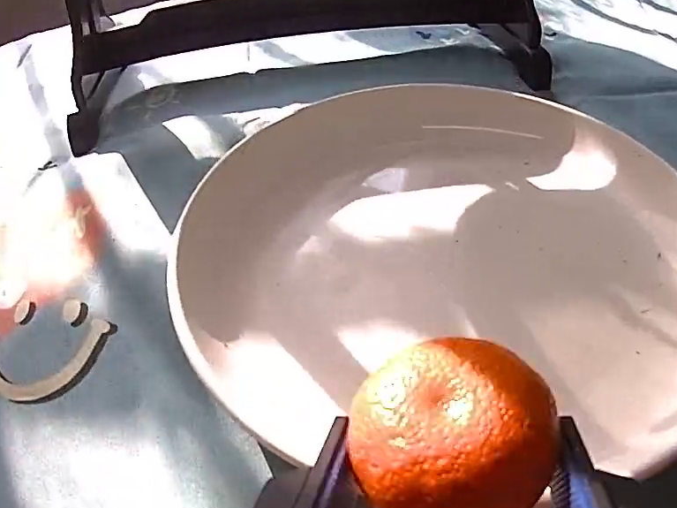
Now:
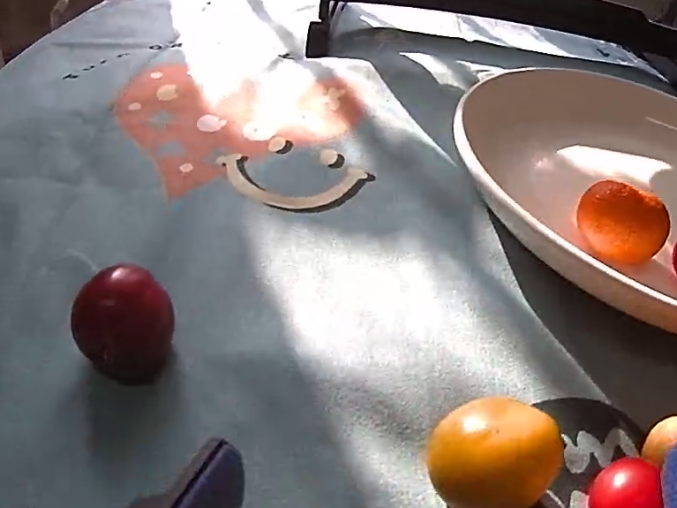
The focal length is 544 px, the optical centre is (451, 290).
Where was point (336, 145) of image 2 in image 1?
[80, 290]
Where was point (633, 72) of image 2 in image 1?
[452, 58]
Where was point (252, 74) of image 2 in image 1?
[6, 211]
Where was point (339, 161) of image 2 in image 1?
[82, 313]
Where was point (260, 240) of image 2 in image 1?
[12, 451]
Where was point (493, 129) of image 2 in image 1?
[233, 223]
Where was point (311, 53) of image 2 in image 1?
[77, 150]
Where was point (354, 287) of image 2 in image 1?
[95, 498]
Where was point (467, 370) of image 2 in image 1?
out of view
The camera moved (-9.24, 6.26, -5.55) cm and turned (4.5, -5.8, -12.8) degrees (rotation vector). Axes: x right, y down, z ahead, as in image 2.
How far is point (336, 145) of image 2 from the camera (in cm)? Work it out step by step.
Same point in image 1: (80, 290)
Lens distortion: too large to triangulate
Estimated depth ≈ 29.7 cm
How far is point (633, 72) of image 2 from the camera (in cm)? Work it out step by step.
Same point in image 1: (452, 58)
Lens distortion: too large to triangulate
Estimated depth ≈ 48.2 cm
